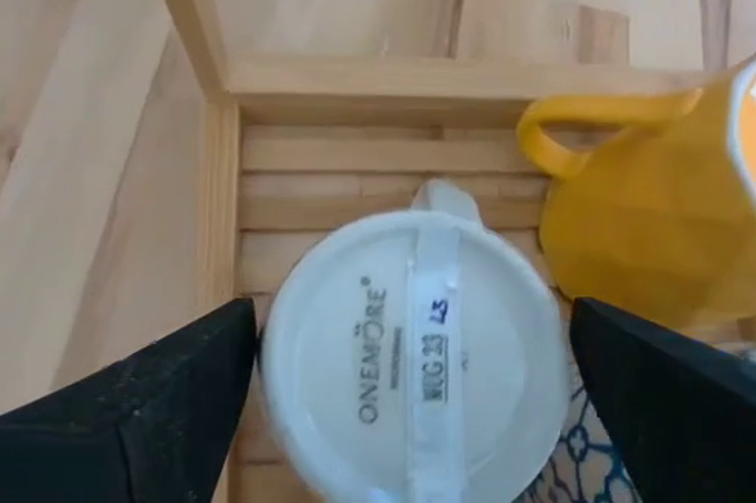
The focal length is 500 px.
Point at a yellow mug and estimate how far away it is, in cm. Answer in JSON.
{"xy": [704, 219], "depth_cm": 14.5}
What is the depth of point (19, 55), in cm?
22.5
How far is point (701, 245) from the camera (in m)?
0.150
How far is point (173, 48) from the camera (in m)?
0.234
